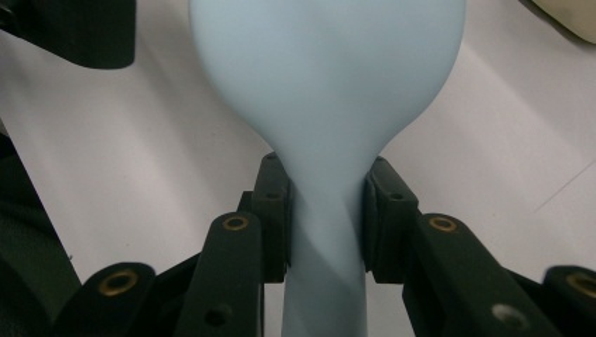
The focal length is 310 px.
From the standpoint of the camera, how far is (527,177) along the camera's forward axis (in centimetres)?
16.0

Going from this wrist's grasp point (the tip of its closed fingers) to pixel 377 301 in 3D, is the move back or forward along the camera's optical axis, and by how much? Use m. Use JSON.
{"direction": "forward", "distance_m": 0.036}

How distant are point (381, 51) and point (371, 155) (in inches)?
1.12

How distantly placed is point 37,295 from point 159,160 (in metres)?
0.139

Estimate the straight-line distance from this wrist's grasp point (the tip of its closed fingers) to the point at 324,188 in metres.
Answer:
0.025

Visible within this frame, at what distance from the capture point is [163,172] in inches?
6.66

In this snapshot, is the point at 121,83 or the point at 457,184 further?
the point at 121,83

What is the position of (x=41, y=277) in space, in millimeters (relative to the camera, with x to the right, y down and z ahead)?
(-175, 75, 208)

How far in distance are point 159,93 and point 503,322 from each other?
19.0 centimetres

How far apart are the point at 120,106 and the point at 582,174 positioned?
25.9cm

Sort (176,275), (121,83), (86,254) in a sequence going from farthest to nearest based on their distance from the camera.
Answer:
1. (121,83)
2. (86,254)
3. (176,275)

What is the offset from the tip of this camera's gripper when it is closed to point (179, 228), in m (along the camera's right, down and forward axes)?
(-0.071, 0.025, 0.048)

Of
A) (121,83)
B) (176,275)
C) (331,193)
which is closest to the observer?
(176,275)

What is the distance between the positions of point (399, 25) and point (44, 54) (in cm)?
22.5

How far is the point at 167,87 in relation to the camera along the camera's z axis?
183mm

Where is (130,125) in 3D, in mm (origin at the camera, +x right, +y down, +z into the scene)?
(-98, -25, 177)

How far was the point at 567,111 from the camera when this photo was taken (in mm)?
169

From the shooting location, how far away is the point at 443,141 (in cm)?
16.7

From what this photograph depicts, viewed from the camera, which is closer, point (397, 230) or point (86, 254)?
point (397, 230)

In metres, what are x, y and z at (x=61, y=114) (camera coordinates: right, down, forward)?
(-0.141, -0.032, 0.181)

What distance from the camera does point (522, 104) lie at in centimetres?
17.1

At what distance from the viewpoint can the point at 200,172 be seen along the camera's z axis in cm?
16.8

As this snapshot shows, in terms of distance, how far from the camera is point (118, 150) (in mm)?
173

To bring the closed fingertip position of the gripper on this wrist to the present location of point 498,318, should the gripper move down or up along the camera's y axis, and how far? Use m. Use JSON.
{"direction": "down", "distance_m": 0.016}

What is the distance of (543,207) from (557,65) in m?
0.087

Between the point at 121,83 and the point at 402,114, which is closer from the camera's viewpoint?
the point at 402,114

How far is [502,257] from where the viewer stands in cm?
15.0
